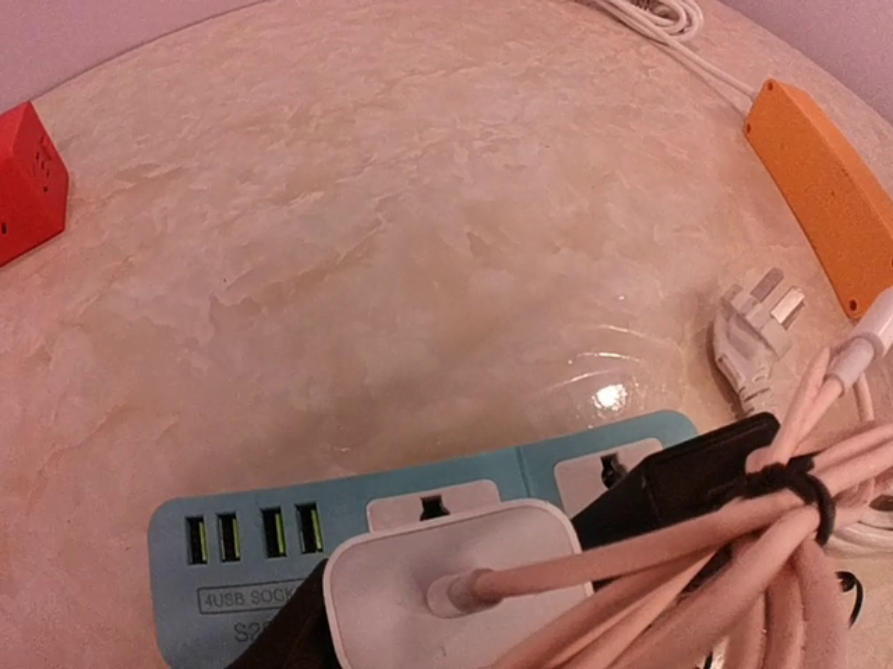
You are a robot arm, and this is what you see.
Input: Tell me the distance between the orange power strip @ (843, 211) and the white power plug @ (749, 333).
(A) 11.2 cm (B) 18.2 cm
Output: A
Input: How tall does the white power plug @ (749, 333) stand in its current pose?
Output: 2.0 cm
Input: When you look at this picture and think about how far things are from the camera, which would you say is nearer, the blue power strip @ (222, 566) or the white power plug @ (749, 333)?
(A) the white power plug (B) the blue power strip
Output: B
